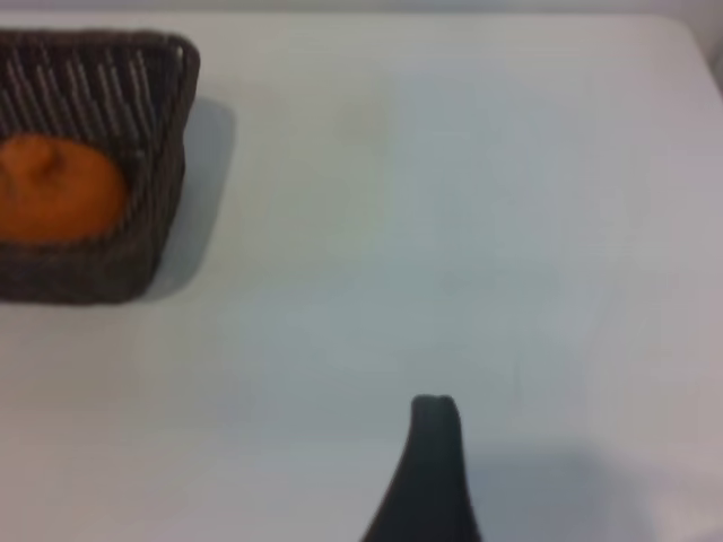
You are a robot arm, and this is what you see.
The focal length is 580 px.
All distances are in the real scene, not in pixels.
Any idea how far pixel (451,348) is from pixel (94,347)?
Around 227 mm.

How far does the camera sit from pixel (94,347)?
Estimated at 372 mm.

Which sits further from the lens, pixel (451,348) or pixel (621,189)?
Pixel (621,189) is more distant.

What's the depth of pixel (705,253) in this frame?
It's about 388 mm away.

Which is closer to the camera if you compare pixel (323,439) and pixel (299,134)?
Pixel (323,439) is closer to the camera.

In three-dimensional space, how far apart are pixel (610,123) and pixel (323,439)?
That's roughly 345 mm.

